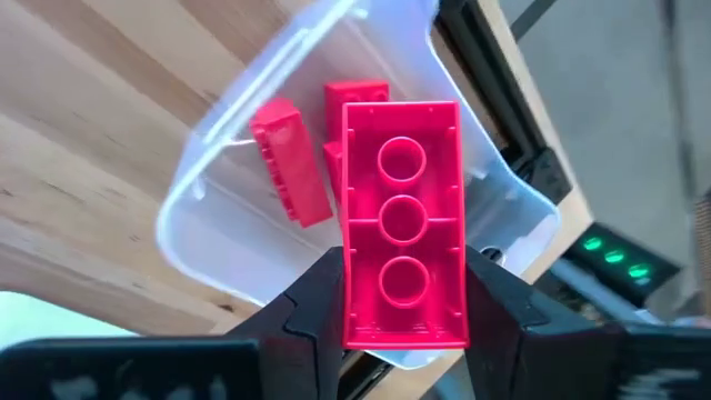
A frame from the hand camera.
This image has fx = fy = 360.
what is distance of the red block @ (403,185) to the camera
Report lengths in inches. 3.8 in
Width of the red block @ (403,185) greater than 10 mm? yes
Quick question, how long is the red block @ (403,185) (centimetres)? 6.3 cm
